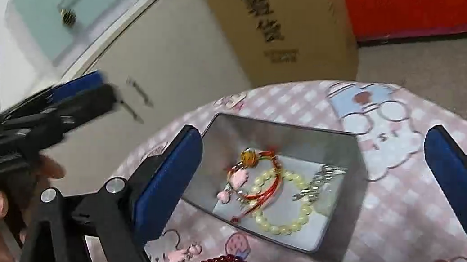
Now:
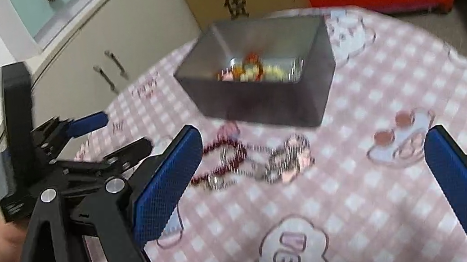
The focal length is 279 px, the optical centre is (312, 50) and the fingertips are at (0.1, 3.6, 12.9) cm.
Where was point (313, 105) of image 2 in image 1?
[336, 237]
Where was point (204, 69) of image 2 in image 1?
[216, 151]
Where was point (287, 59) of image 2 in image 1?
[310, 163]
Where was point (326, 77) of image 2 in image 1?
[356, 197]
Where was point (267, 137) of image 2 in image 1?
out of view
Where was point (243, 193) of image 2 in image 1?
out of view
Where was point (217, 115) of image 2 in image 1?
[226, 220]
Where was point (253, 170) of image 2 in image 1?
out of view
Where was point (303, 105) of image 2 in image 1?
[324, 237]
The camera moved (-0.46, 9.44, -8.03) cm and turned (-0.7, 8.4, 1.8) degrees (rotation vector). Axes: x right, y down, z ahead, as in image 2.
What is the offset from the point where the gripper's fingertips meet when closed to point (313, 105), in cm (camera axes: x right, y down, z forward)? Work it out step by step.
Match in image 1: (336, 237)
Lens distortion: too large to triangulate
Depth ~ 24.0 cm
Right of the camera = (x - centre x) * depth / focal length = (313 - 312) * 24.0 / 279 = 0.1 cm
Down from the camera = (y - centre y) * depth / focal length = (105 - 50) * 24.0 / 279 = 4.7 cm
From the fingertips = (right, down, depth) - fingertips = (0.1, 4.7, 24.0) - (0.1, 3.6, 12.9) = (0.0, 1.1, 11.1) cm
Between the fingers? no
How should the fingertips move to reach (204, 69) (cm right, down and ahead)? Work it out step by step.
Match in image 1: (216, 151)
Lens distortion: too large to triangulate
Depth ~ 30.3 cm
Right of the camera ~ -12.4 cm
Down from the camera ~ 2.1 cm
From the fingertips = (right, down, depth) - fingertips = (-12.4, 2.1, 30.3) - (0.1, 3.6, 12.9) = (-12.5, -1.5, 17.4) cm
Between the fingers? no
